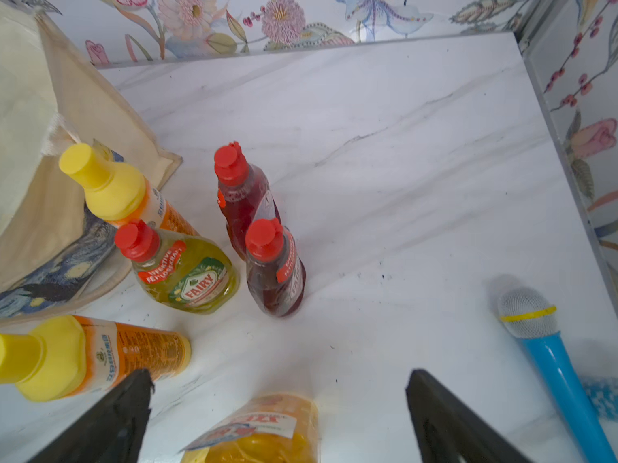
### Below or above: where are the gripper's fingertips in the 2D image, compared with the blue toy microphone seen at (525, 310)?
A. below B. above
A.

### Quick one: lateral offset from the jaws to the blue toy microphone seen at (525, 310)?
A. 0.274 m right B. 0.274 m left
A.

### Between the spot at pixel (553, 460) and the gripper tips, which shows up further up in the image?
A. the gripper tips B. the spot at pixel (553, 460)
A.

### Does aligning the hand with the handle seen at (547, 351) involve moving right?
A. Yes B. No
A.

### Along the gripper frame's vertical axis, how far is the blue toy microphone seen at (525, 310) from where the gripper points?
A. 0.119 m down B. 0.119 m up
A.

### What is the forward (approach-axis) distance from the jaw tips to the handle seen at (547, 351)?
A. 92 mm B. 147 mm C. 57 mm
B.

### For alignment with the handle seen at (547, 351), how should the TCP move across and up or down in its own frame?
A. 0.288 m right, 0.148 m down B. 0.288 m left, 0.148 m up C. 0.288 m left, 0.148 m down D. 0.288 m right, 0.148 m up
A.

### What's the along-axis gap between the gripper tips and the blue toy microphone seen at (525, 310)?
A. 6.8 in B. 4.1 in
A.

